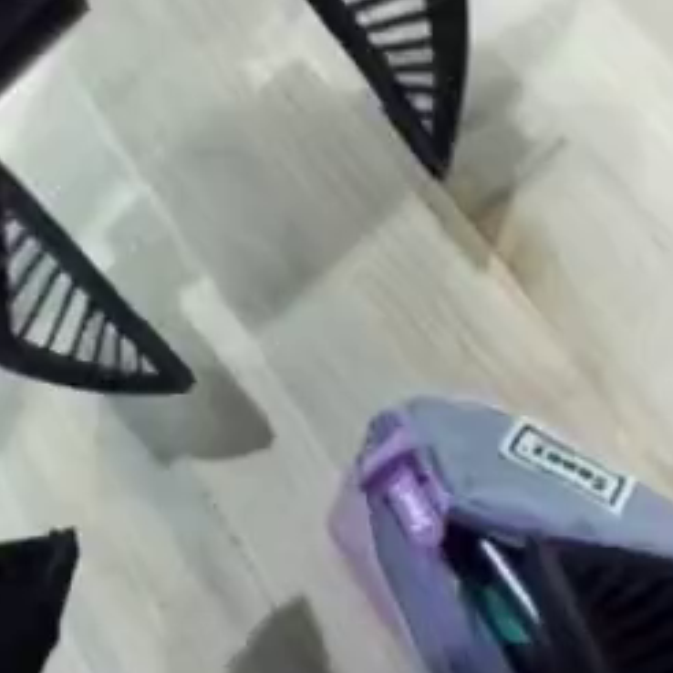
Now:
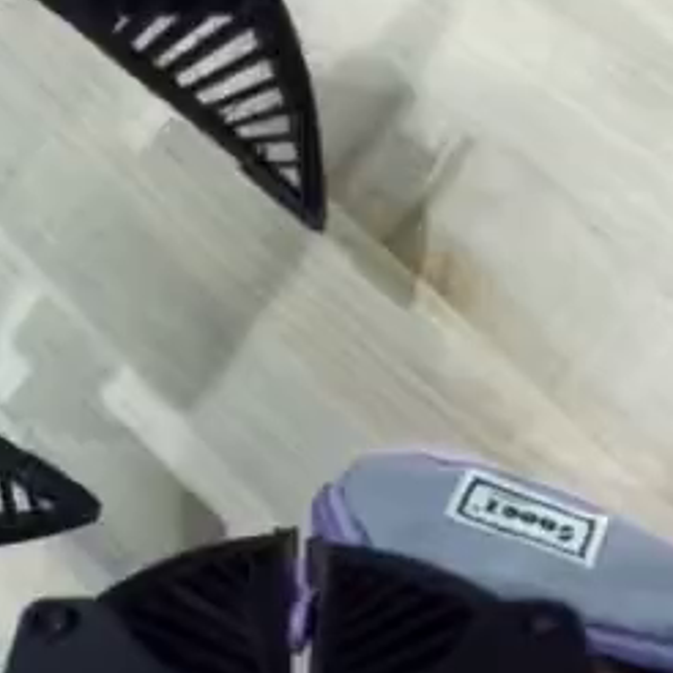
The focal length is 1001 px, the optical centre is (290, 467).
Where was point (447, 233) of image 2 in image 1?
[526, 219]
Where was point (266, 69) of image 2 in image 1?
[427, 29]
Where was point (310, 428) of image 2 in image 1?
[367, 366]
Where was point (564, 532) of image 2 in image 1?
[598, 482]
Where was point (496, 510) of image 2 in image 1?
[542, 454]
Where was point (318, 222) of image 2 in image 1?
[444, 173]
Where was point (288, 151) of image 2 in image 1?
[429, 105]
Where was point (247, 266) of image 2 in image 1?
[338, 211]
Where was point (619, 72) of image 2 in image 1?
out of view
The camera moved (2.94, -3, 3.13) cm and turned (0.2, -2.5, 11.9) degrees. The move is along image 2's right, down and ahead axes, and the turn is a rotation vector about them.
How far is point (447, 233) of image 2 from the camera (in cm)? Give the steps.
Same point in image 1: (526, 219)
Lens distortion: small
Without the rotation = (526, 219) rotated by (-0.2, 2.5, -11.9) degrees = (515, 172)
Disparity in x = 515 − 447 = 68 px
Pixels from centre = 515 − 290 = 225 px
Depth = (focal length × move right − pixels from centre × move ahead) / disparity = (1001 × 2.94 − 225 × 3.13) / 68 = (2942.94 − 704.25) / 68 = 2238.69 / 68 = 32.9 cm
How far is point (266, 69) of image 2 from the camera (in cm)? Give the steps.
Same point in image 1: (427, 29)
Lens distortion: small
Without the rotation = (427, 29) rotated by (-0.2, 2.5, -11.9) degrees = (378, 8)
Disparity in x = 378 − 266 = 112 px
Pixels from centre = 378 − 290 = 88 px
Depth = (focal length × move right − pixels from centre × move ahead) / disparity = (1001 × 2.94 − 88 × 3.13) / 112 = (2942.94 − 275.44) / 112 = 2667.5 / 112 = 23.8 cm
